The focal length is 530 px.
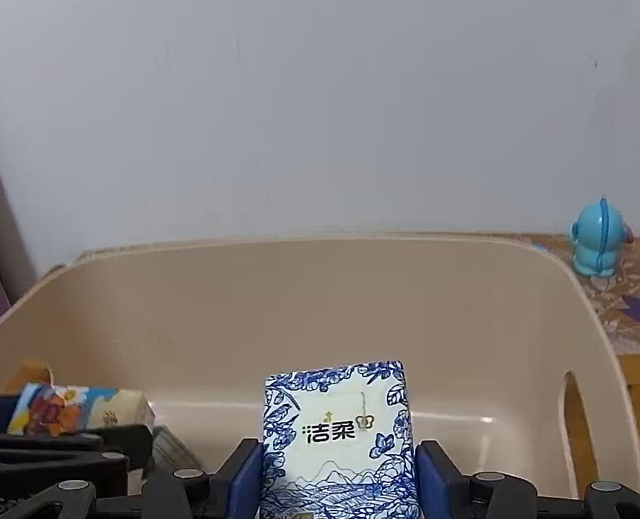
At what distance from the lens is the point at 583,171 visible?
475 millimetres

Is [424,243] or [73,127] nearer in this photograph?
[424,243]

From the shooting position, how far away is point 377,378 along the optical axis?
149mm

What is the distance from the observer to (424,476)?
118mm

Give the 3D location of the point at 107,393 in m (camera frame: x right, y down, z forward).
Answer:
(-0.096, 0.058, 0.219)

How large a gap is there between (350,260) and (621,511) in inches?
8.51

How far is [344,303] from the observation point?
0.964 feet

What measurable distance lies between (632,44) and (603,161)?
12.4 centimetres

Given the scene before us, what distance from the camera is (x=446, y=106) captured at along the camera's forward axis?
478 mm

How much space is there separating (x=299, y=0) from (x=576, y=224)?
12.74 inches

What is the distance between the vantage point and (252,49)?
0.48 metres

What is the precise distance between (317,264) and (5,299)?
53.2cm

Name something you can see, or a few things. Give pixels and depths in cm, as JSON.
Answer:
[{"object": "blue-floral tissue pack", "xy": [339, 457], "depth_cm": 13.2}]

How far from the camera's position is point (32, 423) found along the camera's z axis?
0.664 feet

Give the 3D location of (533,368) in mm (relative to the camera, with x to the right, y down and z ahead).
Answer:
(113, 55, 258)

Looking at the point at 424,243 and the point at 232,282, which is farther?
the point at 232,282

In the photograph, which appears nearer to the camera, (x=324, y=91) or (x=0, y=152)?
(x=324, y=91)

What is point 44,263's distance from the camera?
2.171 ft
